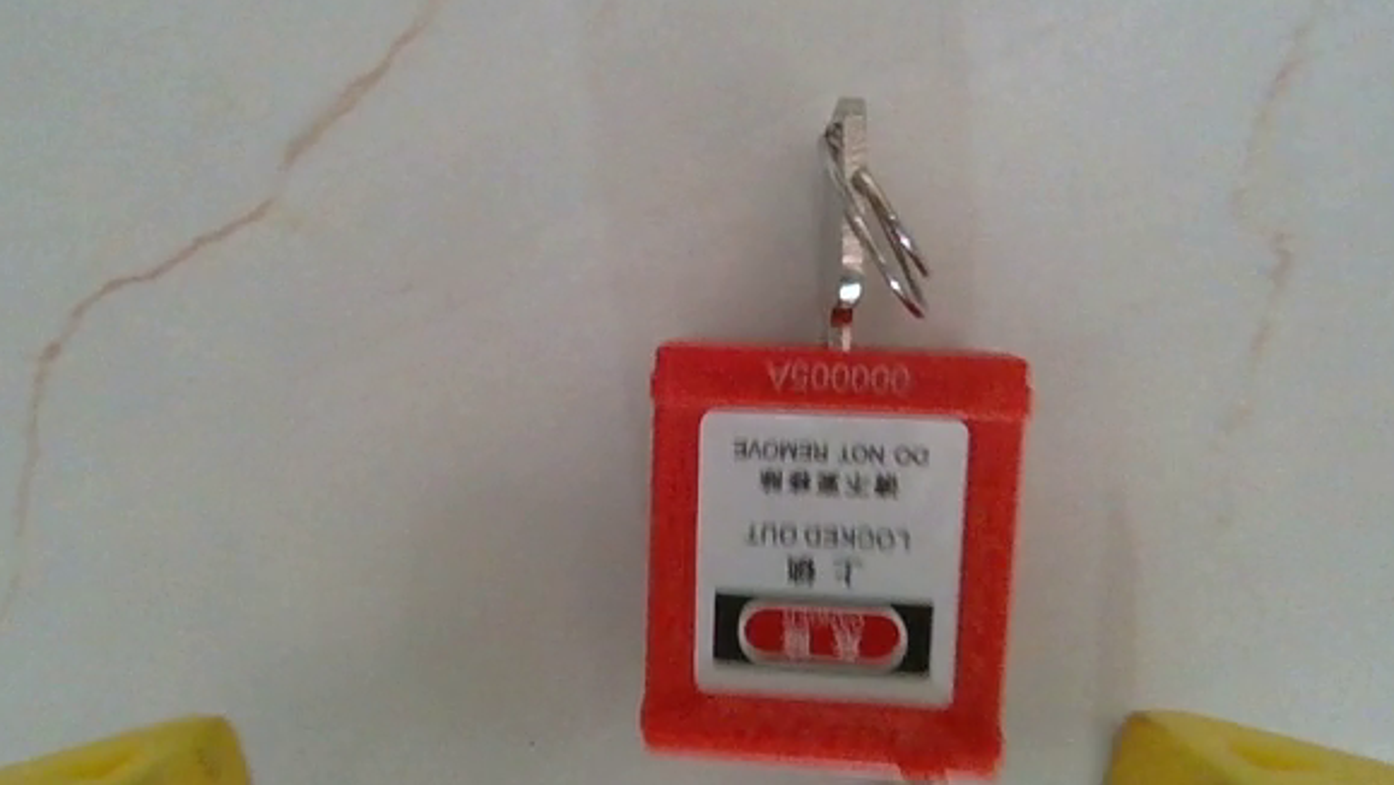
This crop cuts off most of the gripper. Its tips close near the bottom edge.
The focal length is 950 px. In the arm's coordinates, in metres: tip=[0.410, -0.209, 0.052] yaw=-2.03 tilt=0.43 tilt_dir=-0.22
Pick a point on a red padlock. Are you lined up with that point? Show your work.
Red padlock: pixel (834, 583)
Where the gripper would land: (684, 734)
Error right in the image ≈ 0.015 m
Error up in the image ≈ 0.016 m
Image right, in the arm's axes = (cos(yaw), sin(yaw)) = (cos(-2.03), sin(-2.03)) = (-0.443, -0.896)
Image up, in the arm's axes = (-sin(yaw), cos(yaw)) = (0.896, -0.443)
Move = error right × image right + error up × image up = 0.015 × (-0.443, -0.896) + 0.016 × (0.896, -0.443) = (0.008, -0.021) m
New position = tip + move = (0.410, -0.209) + (0.008, -0.021) = (0.418, -0.230) m
Distance to move = √(0.008² + (-0.021)²) = 0.022 m
Lined up (within 0.02 m)? 0.022 ≥ 0.02, so no
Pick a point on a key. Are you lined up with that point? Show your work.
Key: pixel (848, 282)
Where the gripper would land: (684, 734)
Error right in the image ≈ 0.018 m
Error up in the image ≈ 0.049 m
Image right, in the arm's axes = (cos(yaw), sin(yaw)) = (cos(-2.03), sin(-2.03)) = (-0.443, -0.896)
Image up, in the arm's axes = (-sin(yaw), cos(yaw)) = (0.896, -0.443)
Move = error right × image right + error up × image up = 0.018 × (-0.443, -0.896) + 0.049 × (0.896, -0.443) = (0.036, -0.038) m
New position = tip + move = (0.410, -0.209) + (0.036, -0.038) = (0.446, -0.247) m
Distance to move = √(0.036² + (-0.038)²) = 0.052 m
Lined up (within 0.02 m)? 0.052 ≥ 0.02, so no
